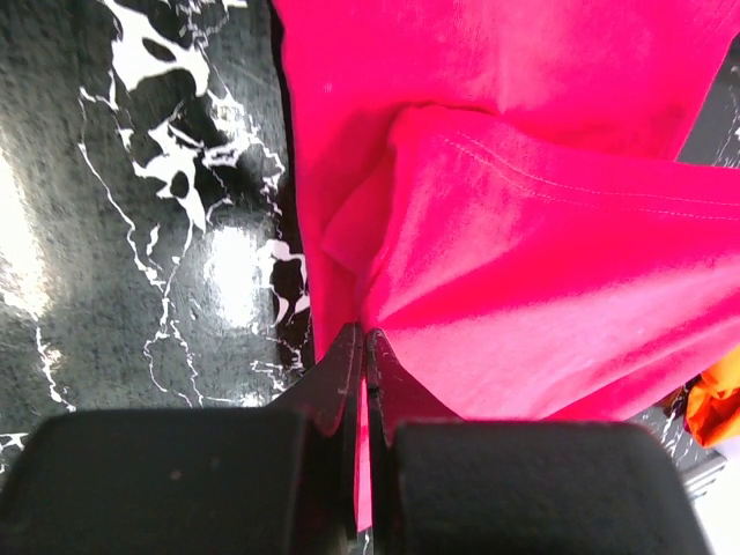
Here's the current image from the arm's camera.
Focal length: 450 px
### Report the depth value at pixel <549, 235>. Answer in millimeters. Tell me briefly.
The distance from the camera to pixel <549, 235> is 198mm.

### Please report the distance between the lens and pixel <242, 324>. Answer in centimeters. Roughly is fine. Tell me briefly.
Pixel <242, 324> appears at a camera distance of 20cm.

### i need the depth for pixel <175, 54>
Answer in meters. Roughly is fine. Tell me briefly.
The camera sees pixel <175, 54> at a depth of 0.14m.

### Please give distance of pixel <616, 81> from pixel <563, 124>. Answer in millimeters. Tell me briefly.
Straight-line distance, pixel <616, 81> to pixel <563, 124>: 33mm.

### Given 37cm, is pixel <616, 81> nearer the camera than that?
Yes

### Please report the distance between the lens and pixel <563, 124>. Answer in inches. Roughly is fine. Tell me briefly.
From the lens, pixel <563, 124> is about 8in away.

